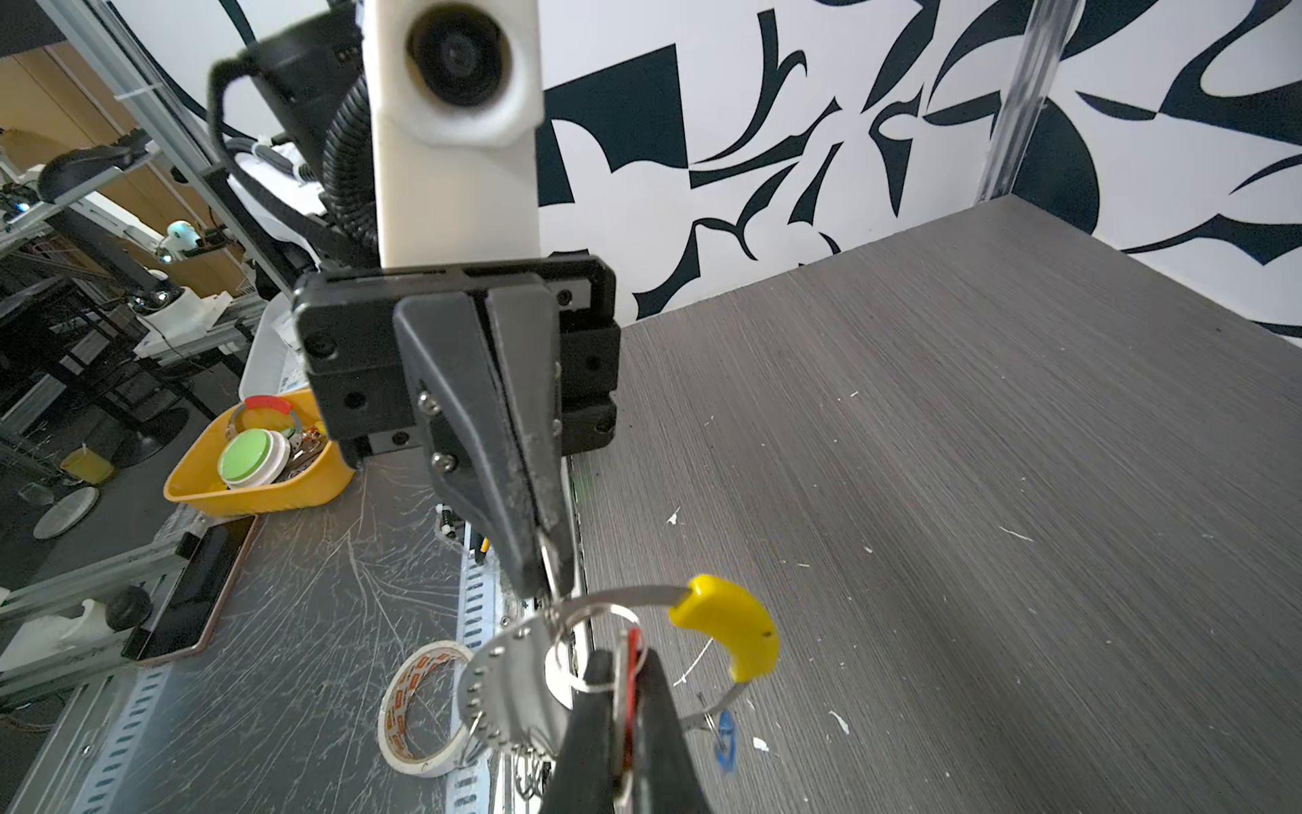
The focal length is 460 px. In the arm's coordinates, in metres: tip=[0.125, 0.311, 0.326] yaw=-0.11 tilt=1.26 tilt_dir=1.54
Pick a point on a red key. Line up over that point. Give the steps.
Red key: at (631, 690)
Spot straight below the gripper: (615, 672)
Offset right in the picture: about 0.006 m
Offset up in the picture: about -0.007 m
Picture right, in the arm's axes = (cos(yaw), sin(yaw)) = (cos(-0.11), sin(-0.11)) = (0.994, -0.110)
Picture up, in the arm's axes = (-sin(yaw), cos(yaw)) = (0.110, 0.994)
Move = offset right * picture right + offset up * picture up = 0.006 * (0.994, -0.110) + (-0.007) * (0.110, 0.994) = (0.005, -0.008) m
Target = tip + move = (0.125, 0.311) + (0.005, -0.008) = (0.130, 0.303) m
Length of the move = sqrt(0.005^2 + (-0.008)^2) = 0.009 m
Lined up already (within 0.02 m)? 0.009 < 0.02, so yes
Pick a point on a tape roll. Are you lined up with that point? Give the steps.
Tape roll: at (415, 710)
Spot straight below the gripper: (615, 672)
Offset right in the picture: about -0.260 m
Offset up in the picture: about 0.082 m (as if seen from straight overhead; perspective puts the point's pixel below the landing spot)
Picture right, in the arm's axes = (cos(yaw), sin(yaw)) = (cos(-0.11), sin(-0.11)) = (0.994, -0.110)
Picture up, in the arm's axes = (-sin(yaw), cos(yaw)) = (0.110, 0.994)
Move = offset right * picture right + offset up * picture up = -0.260 * (0.994, -0.110) + 0.082 * (0.110, 0.994) = (-0.249, 0.110) m
Target = tip + move = (0.125, 0.311) + (-0.249, 0.110) = (-0.124, 0.421) m
Length of the move = sqrt((-0.249)^2 + 0.110^2) = 0.272 m
Lined up (within 0.02 m)? 0.272 >= 0.02, so no
